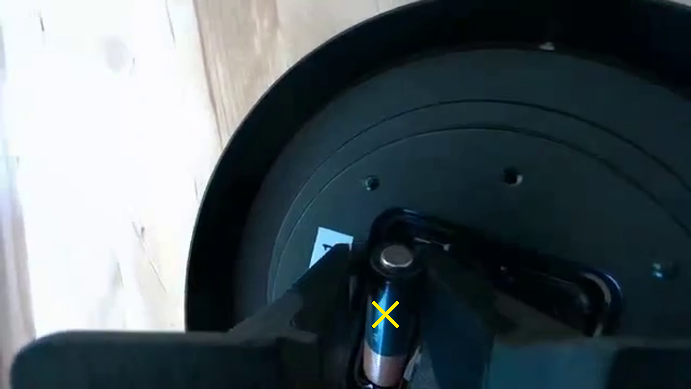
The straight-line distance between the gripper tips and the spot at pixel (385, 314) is 0.021 metres.
